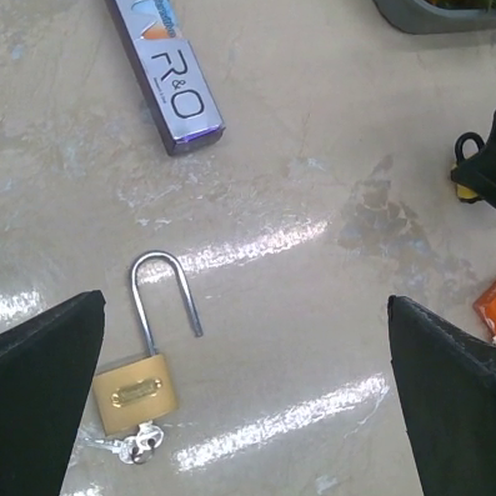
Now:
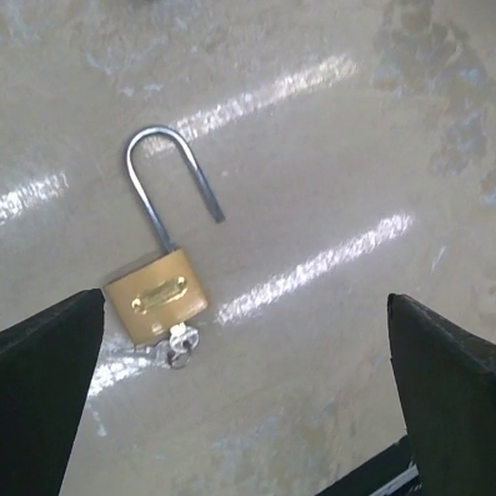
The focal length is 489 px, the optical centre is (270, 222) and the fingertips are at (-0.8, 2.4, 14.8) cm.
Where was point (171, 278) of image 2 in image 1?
[149, 378]
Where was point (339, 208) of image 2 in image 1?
[299, 339]
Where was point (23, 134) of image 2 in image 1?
[54, 242]
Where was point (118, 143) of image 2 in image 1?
[127, 260]
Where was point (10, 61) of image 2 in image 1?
[59, 187]
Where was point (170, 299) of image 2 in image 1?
[145, 396]
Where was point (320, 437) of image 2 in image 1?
out of view
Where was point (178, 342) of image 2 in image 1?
[143, 439]
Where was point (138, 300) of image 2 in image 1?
[116, 393]
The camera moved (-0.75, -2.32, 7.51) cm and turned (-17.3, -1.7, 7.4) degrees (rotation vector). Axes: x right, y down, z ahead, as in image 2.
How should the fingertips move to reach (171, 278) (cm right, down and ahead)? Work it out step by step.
Same point in image 1: (149, 378)
Lens distortion: small
Corrected for the turn = (149, 378) rotated by (17.3, 1.7, -7.4) degrees = (181, 238)
Parallax in y = 238 − 278 = -40 px
Pixels from centre = 238 − 222 = 16 px
Depth = (focal length × move down − pixels from centre × move ahead) / parallax = (489 × (-2.32) − 16 × 7.51) / (-40) = (-1134.48 − 120.16) / (-40) = -1254.64 / (-40) = 31.4 cm
Right of the camera = (x − centre x) × depth / focal length = (171 − 270) × 31.4 / 489 = -6.4 cm
Down from the camera = (y − centre y) × depth / focal length = (278 − 222) × 31.4 / 489 = 3.6 cm
Offset = (right, down, depth) − fingertips = (-6.4, 3.6, 31.4) − (-0.8, 2.4, 14.8) = (-5.6, 1.2, 16.6) cm
Between the fingers? no
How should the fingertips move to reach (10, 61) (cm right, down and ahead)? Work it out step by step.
Same point in image 1: (59, 187)
Lens distortion: small
Corrected for the turn = (59, 187) rotated by (17.3, 1.7, -7.4) degrees = (51, 61)
Parallax in x = 51 − 10 = 41 px
Pixels from centre = 51 − 270 = -219 px
Depth = (focal length × move right − pixels from centre × move ahead) / parallax = (489 × (-0.75) − (-219) × 7.51) / 41 = (-366.75 − (-1644.69)) / 41 = 1277.94 / 41 = 31.2 cm
Right of the camera ≈ -16.8 cm
Down from the camera ≈ -10.4 cm
Offset = (right, down, depth) − fingertips = (-16.8, -10.4, 31.2) − (-0.8, 2.4, 14.8) = (-16.0, -12.8, 16.4) cm
Between the fingers? no
